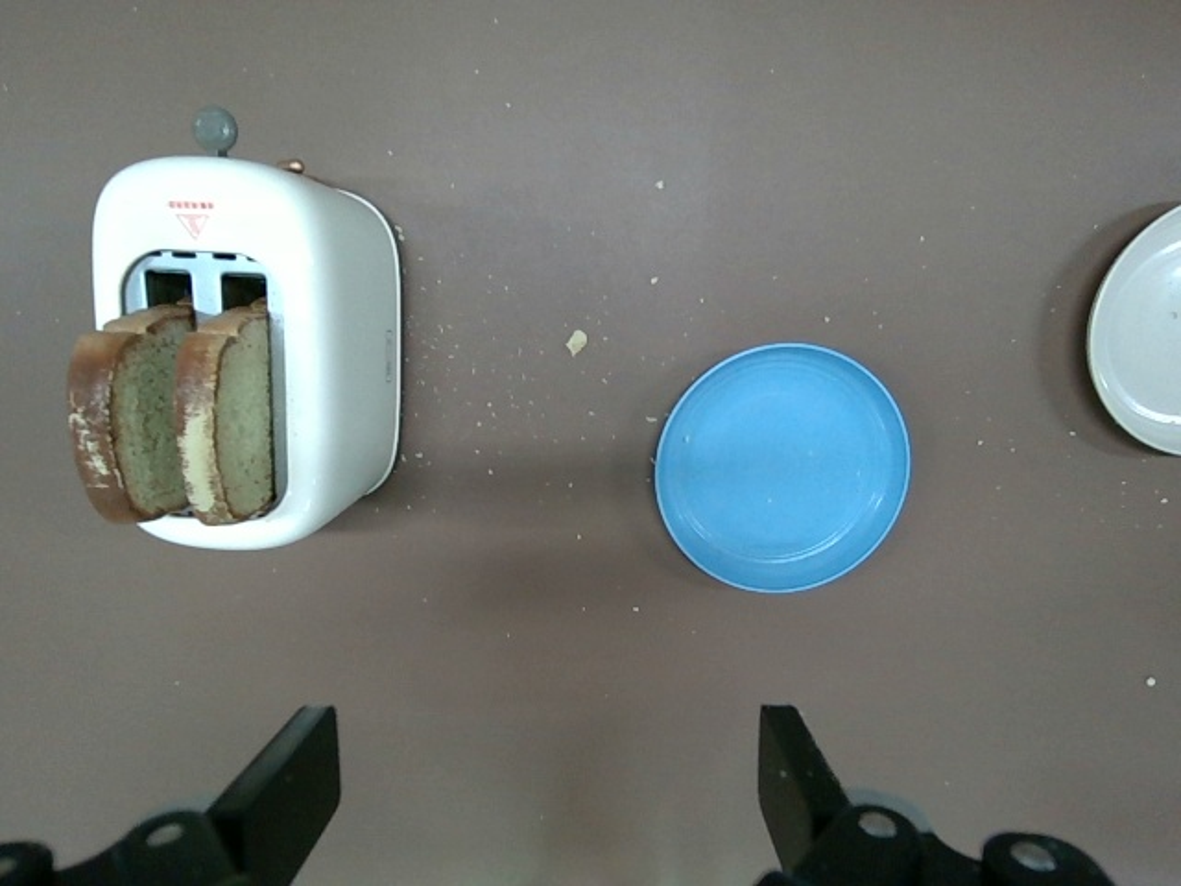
Is the slice farther from the camera than the blue plate seen at (785, 447)? Answer farther if so, closer if not.
Answer: closer
In image coordinates, is the blue plate seen at (785, 447) located right or left of the slice?
Answer: right
Versus the blue plate seen at (785, 447), is the red warning triangle closer or farther in camera depth?
Answer: closer
